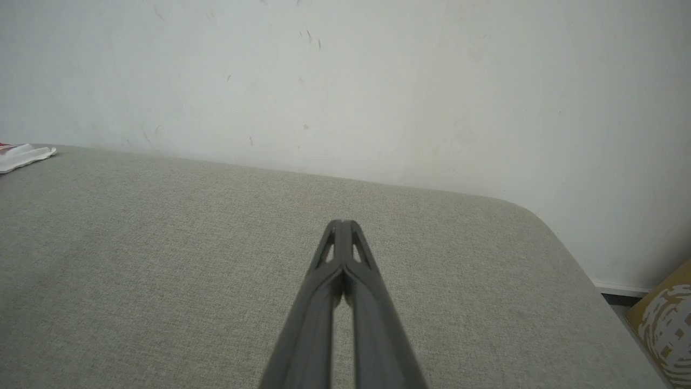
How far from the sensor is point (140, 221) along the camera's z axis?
31.5 centimetres

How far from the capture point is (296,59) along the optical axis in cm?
48.1

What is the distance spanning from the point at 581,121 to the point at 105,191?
78.1cm

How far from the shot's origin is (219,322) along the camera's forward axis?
224mm

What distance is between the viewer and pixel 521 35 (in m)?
0.411

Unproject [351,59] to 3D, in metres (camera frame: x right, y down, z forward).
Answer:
(0.016, -0.235, 0.468)

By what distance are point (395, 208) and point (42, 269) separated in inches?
15.96

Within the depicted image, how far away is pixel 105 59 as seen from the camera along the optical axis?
1.743 ft

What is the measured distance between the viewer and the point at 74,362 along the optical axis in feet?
0.625

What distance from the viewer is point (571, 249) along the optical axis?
62.9 centimetres

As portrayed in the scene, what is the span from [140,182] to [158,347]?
279 mm

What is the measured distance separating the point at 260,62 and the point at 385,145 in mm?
286

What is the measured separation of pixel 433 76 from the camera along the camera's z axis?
0.464 metres

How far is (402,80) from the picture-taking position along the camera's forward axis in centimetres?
47.6

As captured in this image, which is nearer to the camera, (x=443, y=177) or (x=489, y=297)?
(x=489, y=297)

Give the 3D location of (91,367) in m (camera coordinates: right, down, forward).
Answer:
(-0.189, 0.131, 0.190)

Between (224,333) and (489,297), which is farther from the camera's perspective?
(489,297)

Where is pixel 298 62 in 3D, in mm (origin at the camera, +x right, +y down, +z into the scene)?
(-81, -239, 484)

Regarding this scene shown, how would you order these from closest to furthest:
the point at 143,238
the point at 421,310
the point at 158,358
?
the point at 158,358, the point at 421,310, the point at 143,238

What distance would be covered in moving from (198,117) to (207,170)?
7.62 inches

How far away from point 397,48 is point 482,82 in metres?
0.161

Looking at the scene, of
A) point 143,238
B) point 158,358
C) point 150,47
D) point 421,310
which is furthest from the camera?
point 150,47

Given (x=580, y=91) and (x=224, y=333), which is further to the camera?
(x=580, y=91)
